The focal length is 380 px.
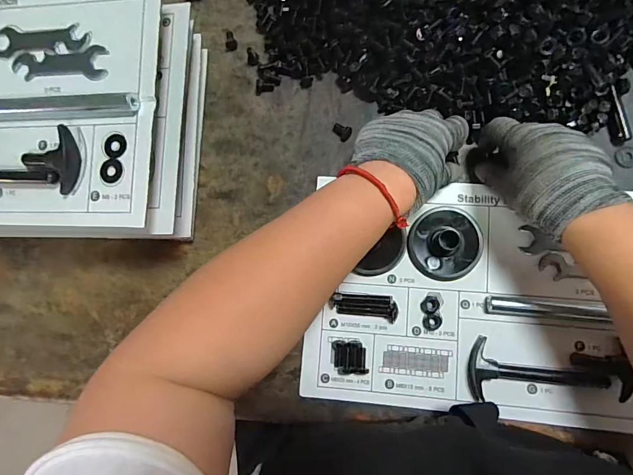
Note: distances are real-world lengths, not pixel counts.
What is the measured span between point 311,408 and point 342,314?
9.8cm

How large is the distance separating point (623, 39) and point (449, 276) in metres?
0.273

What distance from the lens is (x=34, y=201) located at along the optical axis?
35.1 centimetres

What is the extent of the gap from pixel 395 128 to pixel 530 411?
29.3cm

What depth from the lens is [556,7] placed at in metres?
0.330

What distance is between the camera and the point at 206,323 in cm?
25.1

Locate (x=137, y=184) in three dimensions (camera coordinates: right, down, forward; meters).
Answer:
(-0.152, -0.045, 0.334)

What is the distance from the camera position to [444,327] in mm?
374

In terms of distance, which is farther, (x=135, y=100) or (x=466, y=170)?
(x=466, y=170)

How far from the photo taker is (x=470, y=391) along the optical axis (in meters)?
0.360

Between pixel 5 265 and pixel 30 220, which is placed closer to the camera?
pixel 30 220

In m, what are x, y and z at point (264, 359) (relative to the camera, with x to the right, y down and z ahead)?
(-0.036, 0.085, 0.270)

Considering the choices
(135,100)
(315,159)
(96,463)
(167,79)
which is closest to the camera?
(96,463)

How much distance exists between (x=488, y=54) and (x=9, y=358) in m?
0.599

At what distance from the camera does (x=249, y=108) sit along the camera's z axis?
0.441 m

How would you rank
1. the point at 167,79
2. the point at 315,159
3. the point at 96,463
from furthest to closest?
the point at 315,159, the point at 167,79, the point at 96,463

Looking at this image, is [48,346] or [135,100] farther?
[48,346]

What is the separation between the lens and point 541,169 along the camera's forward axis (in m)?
0.296

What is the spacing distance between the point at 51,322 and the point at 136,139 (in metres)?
0.251

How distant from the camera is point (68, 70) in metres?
0.354

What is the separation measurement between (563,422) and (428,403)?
0.123 m

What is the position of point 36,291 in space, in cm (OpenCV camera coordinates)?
(-32.2, 6.2, 45.6)

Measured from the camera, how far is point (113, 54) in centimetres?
34.6
